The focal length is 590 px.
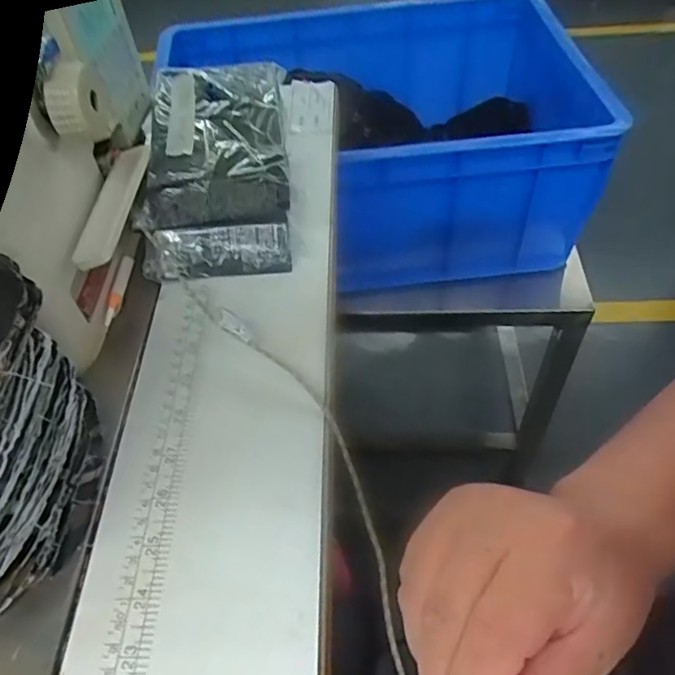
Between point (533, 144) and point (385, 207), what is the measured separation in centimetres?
16.6

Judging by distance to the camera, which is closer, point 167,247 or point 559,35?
point 167,247

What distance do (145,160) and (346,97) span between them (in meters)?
0.40

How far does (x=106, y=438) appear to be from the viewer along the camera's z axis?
0.34 m

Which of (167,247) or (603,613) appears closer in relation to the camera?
(603,613)

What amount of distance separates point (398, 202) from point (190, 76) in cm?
28.0

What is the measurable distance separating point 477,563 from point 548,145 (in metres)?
0.50

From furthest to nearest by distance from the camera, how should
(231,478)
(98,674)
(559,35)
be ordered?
(559,35) → (231,478) → (98,674)

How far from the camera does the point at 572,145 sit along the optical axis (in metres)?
0.60

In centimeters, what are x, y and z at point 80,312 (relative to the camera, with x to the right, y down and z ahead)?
(-16.2, -1.6, 37.4)

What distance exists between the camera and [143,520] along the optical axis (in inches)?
12.35

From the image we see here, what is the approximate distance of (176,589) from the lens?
29.1 centimetres

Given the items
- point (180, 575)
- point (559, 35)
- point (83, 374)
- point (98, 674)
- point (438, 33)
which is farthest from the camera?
point (438, 33)

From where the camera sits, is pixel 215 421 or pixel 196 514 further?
pixel 215 421

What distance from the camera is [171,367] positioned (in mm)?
376

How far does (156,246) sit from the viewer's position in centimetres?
40.9

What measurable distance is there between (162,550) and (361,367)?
94.7cm

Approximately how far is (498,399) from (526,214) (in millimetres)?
603

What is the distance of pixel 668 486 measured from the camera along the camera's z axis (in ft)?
0.92

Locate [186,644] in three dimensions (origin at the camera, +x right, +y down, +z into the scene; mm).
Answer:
(-70, 142, 275)

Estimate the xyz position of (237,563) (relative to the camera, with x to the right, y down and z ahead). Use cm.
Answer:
(-5.0, 11.4, 29.9)

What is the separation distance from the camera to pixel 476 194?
25.75 inches

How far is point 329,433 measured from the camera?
341 mm
